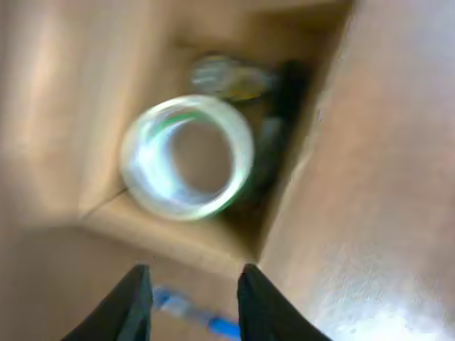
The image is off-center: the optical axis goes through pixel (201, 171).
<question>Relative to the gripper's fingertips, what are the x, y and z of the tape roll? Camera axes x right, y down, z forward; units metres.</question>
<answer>-0.022, -0.011, 0.157</answer>
